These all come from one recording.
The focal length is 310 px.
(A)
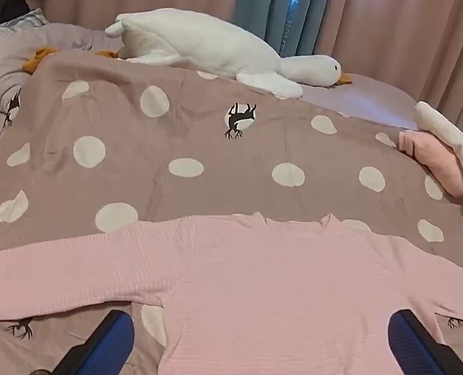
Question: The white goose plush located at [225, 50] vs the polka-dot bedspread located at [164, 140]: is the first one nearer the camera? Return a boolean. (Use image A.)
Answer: False

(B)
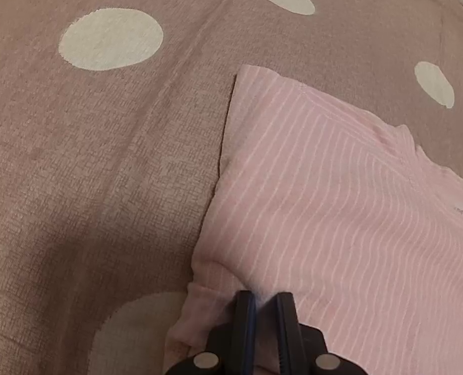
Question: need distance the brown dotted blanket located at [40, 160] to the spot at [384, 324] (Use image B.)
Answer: Roughly 17.8 cm in a straight line.

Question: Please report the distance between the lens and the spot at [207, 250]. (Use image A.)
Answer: Roughly 40.8 cm from the viewpoint.

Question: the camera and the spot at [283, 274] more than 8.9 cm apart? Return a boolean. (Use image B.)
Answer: True

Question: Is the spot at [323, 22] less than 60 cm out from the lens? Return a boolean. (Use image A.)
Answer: False

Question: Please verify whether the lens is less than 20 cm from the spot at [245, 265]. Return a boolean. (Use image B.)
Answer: True

